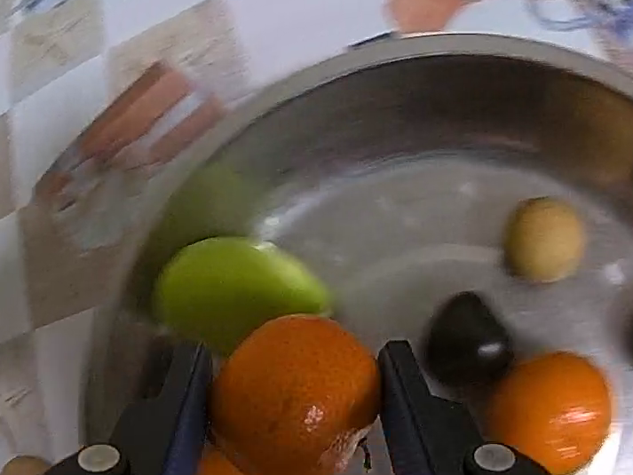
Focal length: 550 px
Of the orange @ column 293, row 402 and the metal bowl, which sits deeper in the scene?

When the orange @ column 293, row 402 and the metal bowl are compared by camera distance, the farther is the metal bowl.

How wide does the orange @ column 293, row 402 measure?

The orange @ column 293, row 402 measures 3.3 cm across.

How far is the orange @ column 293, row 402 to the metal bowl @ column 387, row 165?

The distance of the orange @ column 293, row 402 from the metal bowl @ column 387, row 165 is about 10.6 cm.

